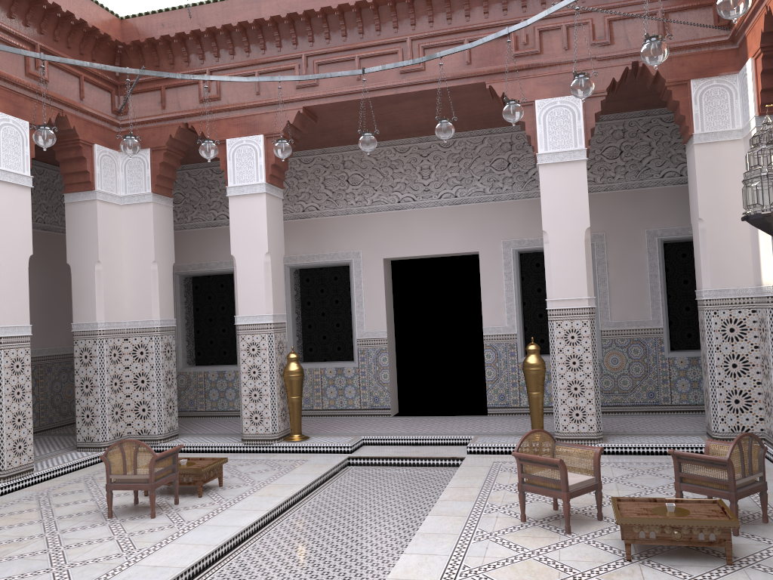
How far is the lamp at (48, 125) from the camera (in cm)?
253.2
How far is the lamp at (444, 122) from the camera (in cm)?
270.7
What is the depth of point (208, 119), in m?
2.790
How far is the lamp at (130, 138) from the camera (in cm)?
271.4
